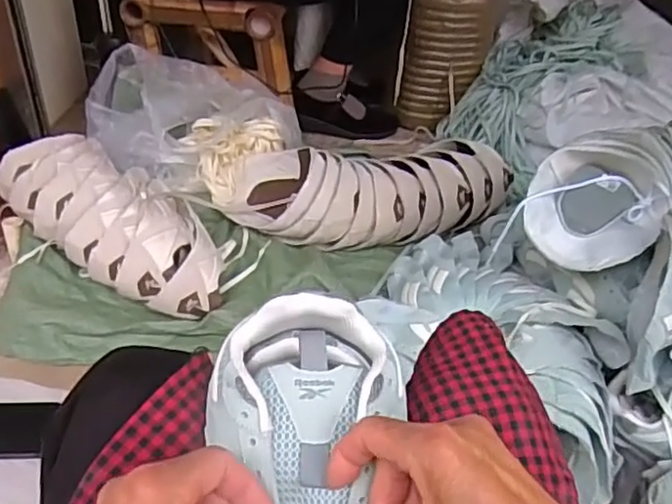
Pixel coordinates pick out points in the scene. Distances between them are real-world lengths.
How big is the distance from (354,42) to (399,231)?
1.651 ft

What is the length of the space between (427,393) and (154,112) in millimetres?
881

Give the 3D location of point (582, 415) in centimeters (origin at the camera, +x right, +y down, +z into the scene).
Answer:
(29.0, 19.2, 75.0)

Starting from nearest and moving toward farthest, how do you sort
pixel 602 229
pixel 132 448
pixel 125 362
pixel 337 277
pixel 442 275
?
pixel 132 448
pixel 125 362
pixel 602 229
pixel 442 275
pixel 337 277

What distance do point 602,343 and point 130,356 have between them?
61.1 centimetres

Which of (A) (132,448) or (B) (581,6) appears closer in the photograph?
(A) (132,448)

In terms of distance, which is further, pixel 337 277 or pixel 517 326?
pixel 337 277

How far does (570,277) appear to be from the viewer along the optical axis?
0.844 meters

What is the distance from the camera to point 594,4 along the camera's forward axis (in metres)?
1.337

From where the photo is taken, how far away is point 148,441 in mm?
368

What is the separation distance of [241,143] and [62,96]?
485 mm

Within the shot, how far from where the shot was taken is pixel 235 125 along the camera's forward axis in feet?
3.777

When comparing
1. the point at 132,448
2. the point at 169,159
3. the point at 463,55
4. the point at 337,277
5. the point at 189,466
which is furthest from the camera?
the point at 463,55

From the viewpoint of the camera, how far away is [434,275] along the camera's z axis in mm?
866

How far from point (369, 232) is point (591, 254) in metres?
0.351

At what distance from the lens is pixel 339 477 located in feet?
1.115

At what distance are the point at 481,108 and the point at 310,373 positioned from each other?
1.006 m

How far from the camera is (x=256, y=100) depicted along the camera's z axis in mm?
1138

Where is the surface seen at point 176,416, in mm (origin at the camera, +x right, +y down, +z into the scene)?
(-95, 98, 381)

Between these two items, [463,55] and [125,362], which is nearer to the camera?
[125,362]

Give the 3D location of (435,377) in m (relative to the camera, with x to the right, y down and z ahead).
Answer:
(0.064, 0.081, 0.415)

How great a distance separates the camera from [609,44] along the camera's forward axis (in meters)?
1.280

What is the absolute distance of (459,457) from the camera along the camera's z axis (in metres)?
0.291
